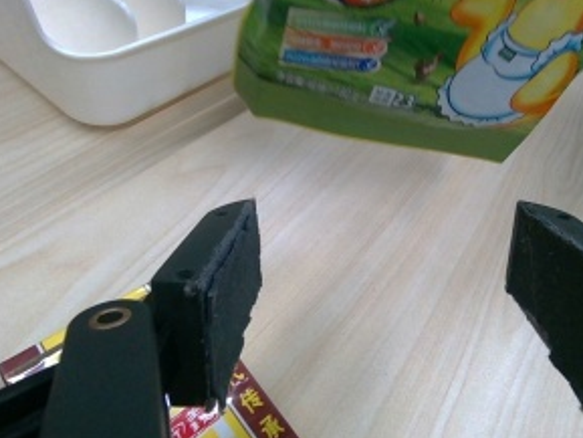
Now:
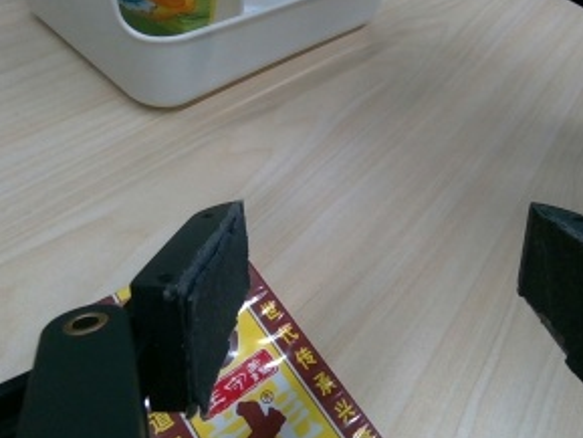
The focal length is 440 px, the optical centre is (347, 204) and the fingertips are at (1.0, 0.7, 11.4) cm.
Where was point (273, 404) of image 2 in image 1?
out of view
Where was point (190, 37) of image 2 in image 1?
[126, 50]
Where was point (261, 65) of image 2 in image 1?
[213, 75]
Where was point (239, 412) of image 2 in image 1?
out of view
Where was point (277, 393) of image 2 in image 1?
out of view
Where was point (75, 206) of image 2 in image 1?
[7, 241]
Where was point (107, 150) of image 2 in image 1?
[45, 176]
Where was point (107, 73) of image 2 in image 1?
[44, 92]
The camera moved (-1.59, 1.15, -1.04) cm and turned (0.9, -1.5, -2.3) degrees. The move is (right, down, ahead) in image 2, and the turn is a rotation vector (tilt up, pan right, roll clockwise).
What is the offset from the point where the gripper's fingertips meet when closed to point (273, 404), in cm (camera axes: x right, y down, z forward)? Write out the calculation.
Match in image 1: out of view, so can't triangulate
Depth ≈ 14.3 cm
Right of the camera = (x - centre x) × depth / focal length = (273 - 347) × 14.3 / 440 = -2.4 cm
Down from the camera = (y - centre y) × depth / focal length = (404 - 204) × 14.3 / 440 = 6.5 cm
Offset = (right, down, depth) - fingertips = (-2.4, 6.5, 14.3) - (1.0, 0.7, 11.4) = (-3.4, 5.8, 2.9) cm
Would the fingertips close on that exact spot? no
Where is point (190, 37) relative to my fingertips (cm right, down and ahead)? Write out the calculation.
Match in image 1: (126, 50)
Lens distortion: small
Corrected for the turn = (126, 50) rotated by (-0.9, 1.5, 2.3) degrees = (147, 51)
Shift in x = 147 - 190 = -43 px
Pixels from centre = 147 - 347 = -200 px
Depth = (focal length × move right - pixels from centre × move ahead) / shift = (440 × (-1.59) - (-200) × (-1.04)) / (-43) = (-699.6 - 208) / (-43) = -907.6 / (-43) = 21.1 cm
Right of the camera = (x - centre x) × depth / focal length = (190 - 347) × 21.1 / 440 = -7.5 cm
Down from the camera = (y - centre y) × depth / focal length = (37 - 204) × 21.1 / 440 = -8.0 cm
Offset = (right, down, depth) - fingertips = (-7.5, -8.0, 21.1) - (1.0, 0.7, 11.4) = (-8.5, -8.7, 9.7) cm
Would the fingertips close on that exact spot? no
